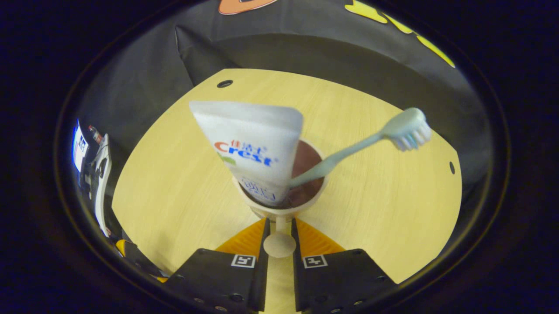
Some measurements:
<question>Compare pixel column 322, row 85 with pixel column 365, row 137: which one is closer to the camera?</question>
<answer>pixel column 365, row 137</answer>
<question>Compare pixel column 177, row 224 with pixel column 368, row 77: which one is closer to the camera?</question>
<answer>pixel column 177, row 224</answer>
<question>Compare pixel column 308, row 217 with pixel column 286, row 254: which one is closer to the camera?</question>
<answer>pixel column 286, row 254</answer>
